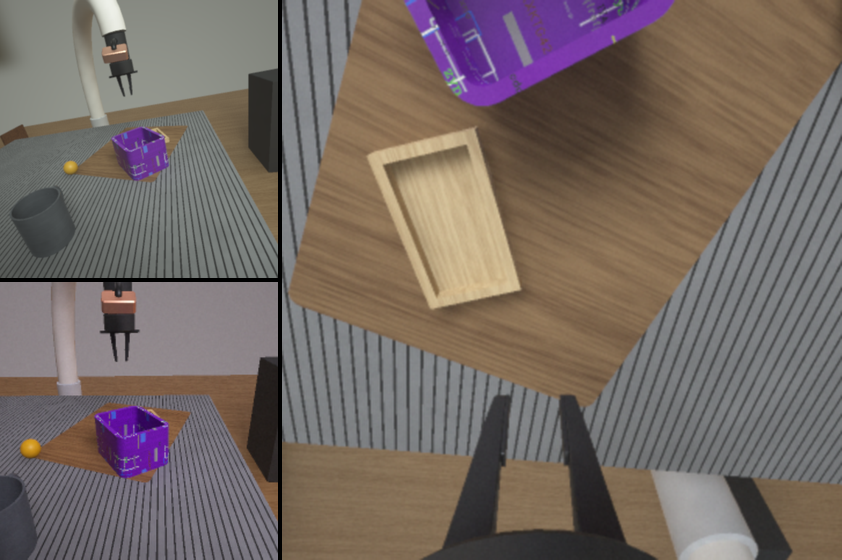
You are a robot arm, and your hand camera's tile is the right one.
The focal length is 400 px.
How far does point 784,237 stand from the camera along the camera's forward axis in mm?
306

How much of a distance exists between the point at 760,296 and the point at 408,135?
11.37 inches

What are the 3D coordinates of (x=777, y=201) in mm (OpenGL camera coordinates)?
(154, 57, -293)

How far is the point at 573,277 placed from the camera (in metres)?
0.31

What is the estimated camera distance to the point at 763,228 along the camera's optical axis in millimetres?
302

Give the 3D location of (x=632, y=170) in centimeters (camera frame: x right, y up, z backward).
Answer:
(4.8, 7.5, -27.4)

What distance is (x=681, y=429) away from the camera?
39.3 cm

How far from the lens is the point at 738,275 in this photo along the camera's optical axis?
1.046 ft

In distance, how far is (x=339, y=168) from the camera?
0.26 meters

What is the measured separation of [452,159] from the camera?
259 mm

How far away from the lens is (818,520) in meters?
2.09

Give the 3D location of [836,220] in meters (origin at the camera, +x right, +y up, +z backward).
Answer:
(0.202, 0.044, -0.303)

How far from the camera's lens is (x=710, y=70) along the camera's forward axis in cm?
25.0

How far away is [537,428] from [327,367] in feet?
0.63
